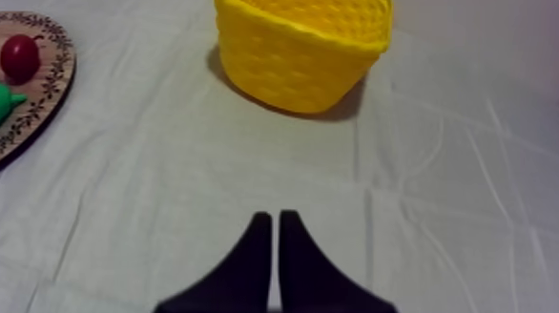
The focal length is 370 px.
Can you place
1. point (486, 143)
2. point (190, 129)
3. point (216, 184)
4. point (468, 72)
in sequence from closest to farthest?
point (216, 184) → point (190, 129) → point (486, 143) → point (468, 72)

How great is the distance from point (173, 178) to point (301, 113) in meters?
0.153

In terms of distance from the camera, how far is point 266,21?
305mm

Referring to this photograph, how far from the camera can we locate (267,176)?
0.330 meters

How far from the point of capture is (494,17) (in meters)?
0.552

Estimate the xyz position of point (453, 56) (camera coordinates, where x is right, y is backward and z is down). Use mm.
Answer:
(313, -599, -180)

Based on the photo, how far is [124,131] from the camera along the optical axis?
323 millimetres

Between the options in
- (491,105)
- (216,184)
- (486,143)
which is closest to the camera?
(216,184)

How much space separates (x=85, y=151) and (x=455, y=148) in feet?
1.351

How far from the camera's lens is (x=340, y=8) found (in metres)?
0.477

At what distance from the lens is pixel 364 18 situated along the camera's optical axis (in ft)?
1.508

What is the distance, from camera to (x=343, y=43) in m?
0.309

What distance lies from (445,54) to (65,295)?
645 millimetres

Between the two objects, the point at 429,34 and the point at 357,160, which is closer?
the point at 357,160

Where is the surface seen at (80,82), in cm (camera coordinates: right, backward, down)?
(-21.2, -35.0, -7.8)

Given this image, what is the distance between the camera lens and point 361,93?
0.447 metres

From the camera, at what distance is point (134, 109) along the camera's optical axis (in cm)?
34.4

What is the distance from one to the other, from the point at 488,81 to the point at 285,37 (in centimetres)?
45.4

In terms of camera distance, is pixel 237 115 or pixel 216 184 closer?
pixel 216 184

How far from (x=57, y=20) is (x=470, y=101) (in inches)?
23.94

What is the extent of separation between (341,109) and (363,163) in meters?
0.078

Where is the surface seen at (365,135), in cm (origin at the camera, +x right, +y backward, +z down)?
(9.4, -39.8, -2.3)

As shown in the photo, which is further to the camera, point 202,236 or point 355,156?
point 355,156
